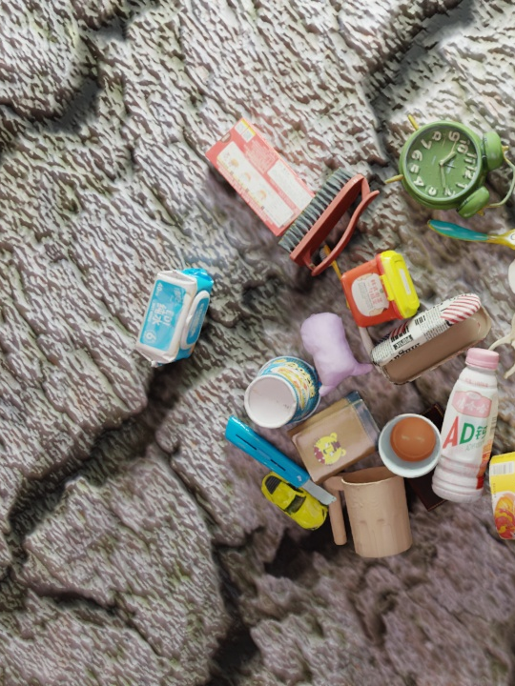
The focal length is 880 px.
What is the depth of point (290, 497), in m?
1.208
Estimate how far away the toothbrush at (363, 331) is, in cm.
119.7
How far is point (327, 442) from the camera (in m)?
1.179
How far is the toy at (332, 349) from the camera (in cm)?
119.6
